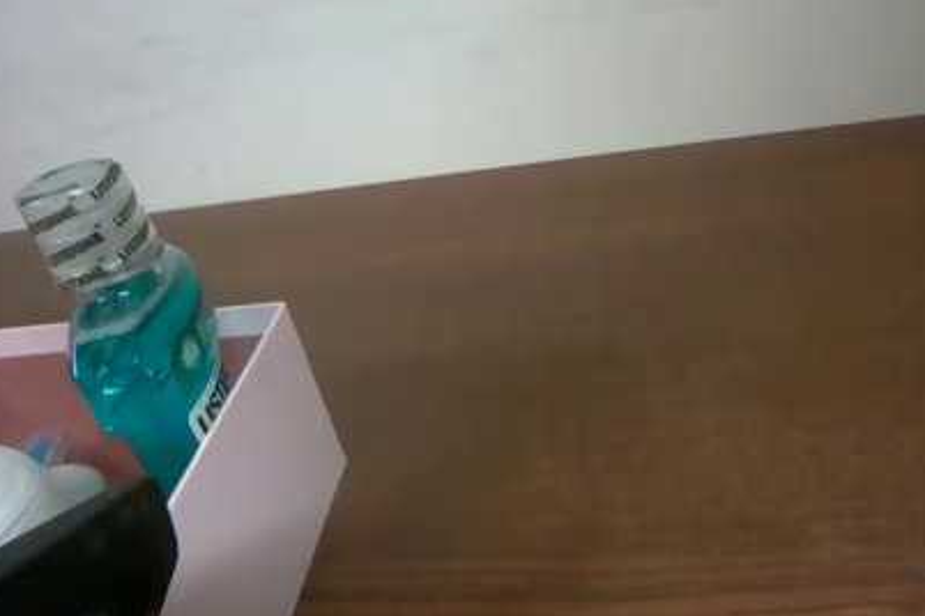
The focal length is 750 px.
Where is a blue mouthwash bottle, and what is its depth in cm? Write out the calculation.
Pixel: (150, 378)
Edge pixels: (70, 344), (203, 300)
Size in pixels = √((203 − 70)² + (344 − 300)²) = 140 px
Actual size ≈ 4.4 cm
Depth = focal length × actual size / size in pixels = 750 × 4.4 / 140 = 23.6 cm
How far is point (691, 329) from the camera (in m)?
0.399
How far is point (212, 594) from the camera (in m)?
0.236
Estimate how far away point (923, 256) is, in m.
0.426
